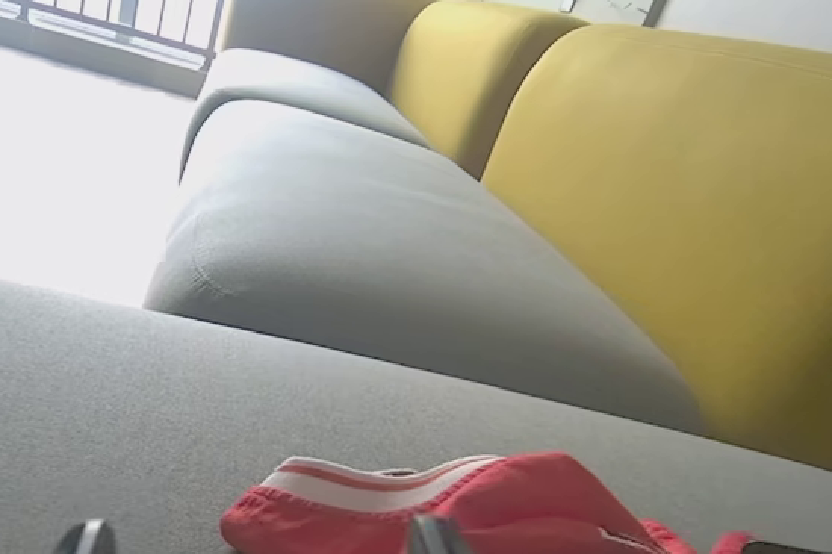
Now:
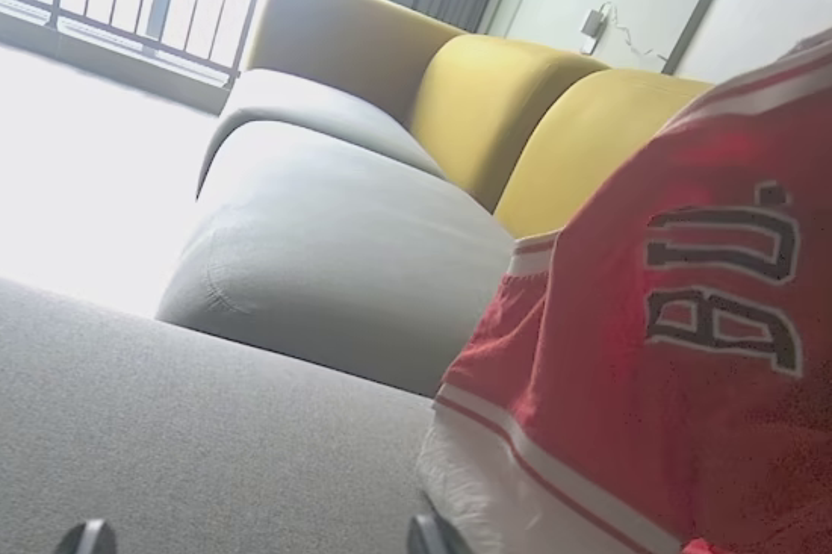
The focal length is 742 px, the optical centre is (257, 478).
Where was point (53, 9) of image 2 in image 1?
[23, 2]
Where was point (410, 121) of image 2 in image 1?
[390, 91]
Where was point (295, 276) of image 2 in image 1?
[282, 255]
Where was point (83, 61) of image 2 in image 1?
[57, 52]
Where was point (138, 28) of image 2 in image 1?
[110, 15]
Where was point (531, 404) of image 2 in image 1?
moved
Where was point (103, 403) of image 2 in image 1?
[89, 396]
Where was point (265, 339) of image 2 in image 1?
[255, 321]
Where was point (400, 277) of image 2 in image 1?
[388, 250]
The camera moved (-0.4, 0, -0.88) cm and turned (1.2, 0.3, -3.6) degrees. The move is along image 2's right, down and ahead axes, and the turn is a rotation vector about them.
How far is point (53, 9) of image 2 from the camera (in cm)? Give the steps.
Same point in image 1: (23, 2)
Lens distortion: too large to triangulate
Estimated depth ≈ 346.9 cm
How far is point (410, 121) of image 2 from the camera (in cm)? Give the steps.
Same point in image 1: (390, 91)
Lens distortion: small
With the camera's turn undone = (390, 91) rotated by (-1.2, -0.3, 3.6) degrees = (408, 120)
Shift in x = 408 − 410 = -2 px, too small to triangulate
Estimated depth ≈ 258.7 cm
